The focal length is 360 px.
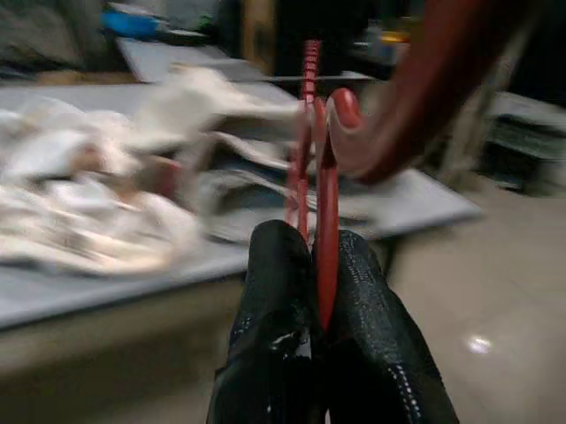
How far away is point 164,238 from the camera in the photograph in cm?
30.7

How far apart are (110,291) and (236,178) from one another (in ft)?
0.487

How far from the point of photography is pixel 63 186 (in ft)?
1.107

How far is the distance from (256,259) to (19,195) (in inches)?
13.30

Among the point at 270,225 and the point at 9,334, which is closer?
the point at 270,225

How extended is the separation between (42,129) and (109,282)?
0.743 feet

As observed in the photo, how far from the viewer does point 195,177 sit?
0.355m

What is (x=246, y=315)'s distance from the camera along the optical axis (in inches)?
2.49

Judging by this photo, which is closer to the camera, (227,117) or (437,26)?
(437,26)

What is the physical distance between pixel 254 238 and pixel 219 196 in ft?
0.876

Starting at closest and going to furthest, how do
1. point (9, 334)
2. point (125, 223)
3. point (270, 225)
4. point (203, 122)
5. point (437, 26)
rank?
point (437, 26) < point (270, 225) < point (9, 334) < point (125, 223) < point (203, 122)

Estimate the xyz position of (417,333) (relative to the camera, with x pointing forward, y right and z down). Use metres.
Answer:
(0.062, 0.024, 0.022)

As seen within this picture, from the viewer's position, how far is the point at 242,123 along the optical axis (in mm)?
397

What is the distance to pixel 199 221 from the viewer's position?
1.100ft

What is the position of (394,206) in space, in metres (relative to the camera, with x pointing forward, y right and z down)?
(0.361, 0.114, -0.001)

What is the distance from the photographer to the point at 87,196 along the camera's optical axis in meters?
0.335

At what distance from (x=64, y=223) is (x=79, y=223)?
1.2cm

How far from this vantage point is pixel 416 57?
0.043 meters

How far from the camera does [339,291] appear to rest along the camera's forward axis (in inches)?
2.66

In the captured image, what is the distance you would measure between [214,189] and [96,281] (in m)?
0.128

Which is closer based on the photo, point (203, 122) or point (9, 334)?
point (9, 334)

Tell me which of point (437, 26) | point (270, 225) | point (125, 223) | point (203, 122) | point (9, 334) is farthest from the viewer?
point (203, 122)

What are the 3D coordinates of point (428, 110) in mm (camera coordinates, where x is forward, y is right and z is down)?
(44, 18, -12)
